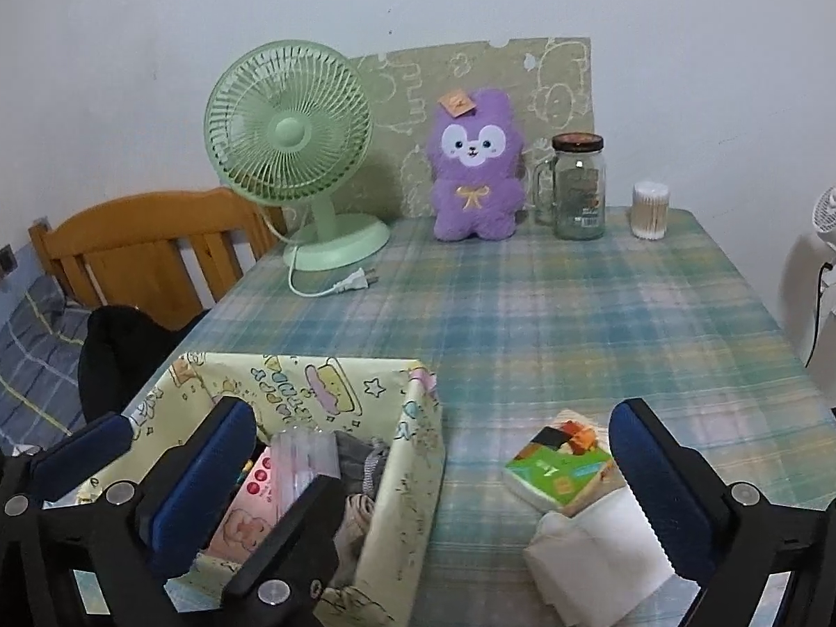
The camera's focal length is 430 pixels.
Q1. If this photo were mirrored left-to-right, would the green fan then appear to the right of the purple plush?
A1. Yes.

Q2. If you removed whichever of the green fan or the purple plush is further left in the image, which would remain?
A2. The purple plush.

Q3. Right or left: which direction should I push the white cloth near [595, 565] to close its gap with the photo's centre line?
A3. Left.

